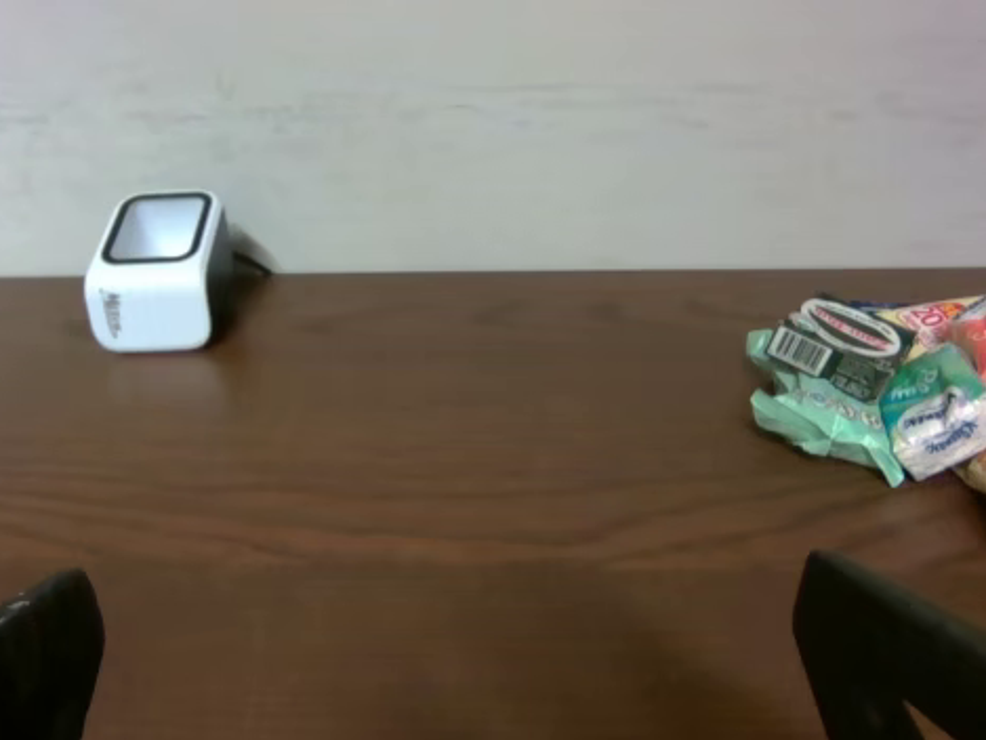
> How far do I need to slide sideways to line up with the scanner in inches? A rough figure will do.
8 inches to the left
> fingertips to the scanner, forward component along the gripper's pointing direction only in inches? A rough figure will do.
16 inches
